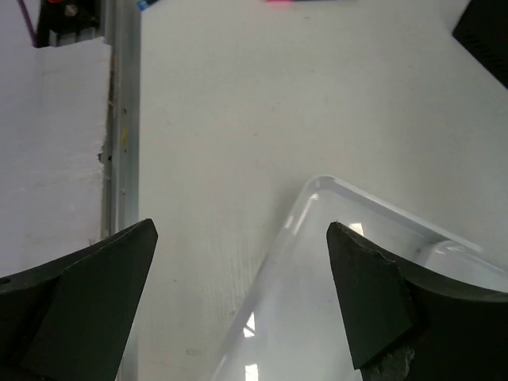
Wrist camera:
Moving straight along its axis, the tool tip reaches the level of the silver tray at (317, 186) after 9.7 cm.
